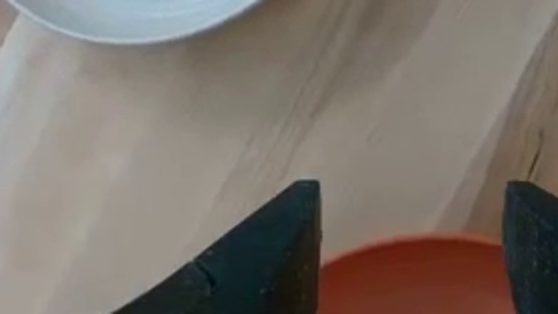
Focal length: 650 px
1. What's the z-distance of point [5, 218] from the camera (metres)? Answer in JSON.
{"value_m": 0.329}
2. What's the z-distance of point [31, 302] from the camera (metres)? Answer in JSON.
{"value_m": 0.323}
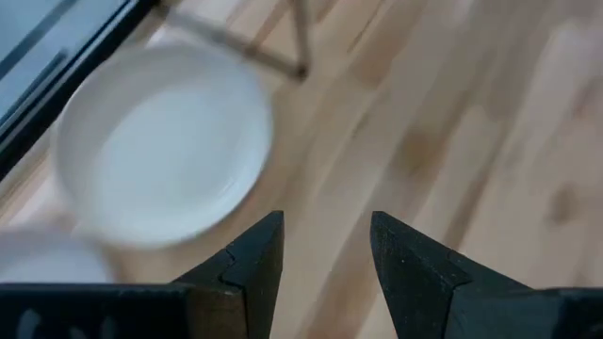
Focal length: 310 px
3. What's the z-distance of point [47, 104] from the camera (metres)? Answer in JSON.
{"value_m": 0.309}
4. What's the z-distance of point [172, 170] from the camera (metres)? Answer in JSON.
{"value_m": 0.291}
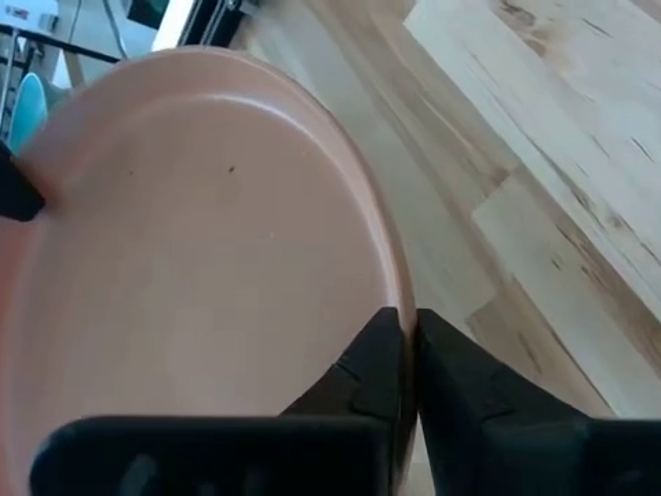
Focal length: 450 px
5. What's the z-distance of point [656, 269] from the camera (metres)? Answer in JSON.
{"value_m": 0.195}
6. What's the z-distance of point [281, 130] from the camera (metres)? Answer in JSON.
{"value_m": 0.137}
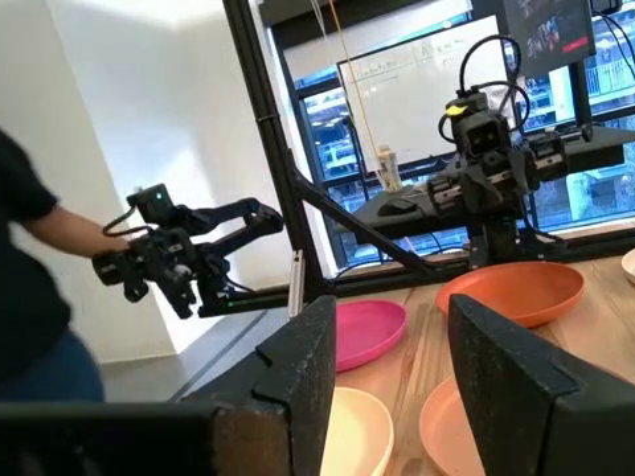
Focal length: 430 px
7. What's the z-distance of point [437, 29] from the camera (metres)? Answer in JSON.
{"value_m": 2.939}
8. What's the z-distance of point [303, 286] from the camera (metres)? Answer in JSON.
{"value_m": 0.820}
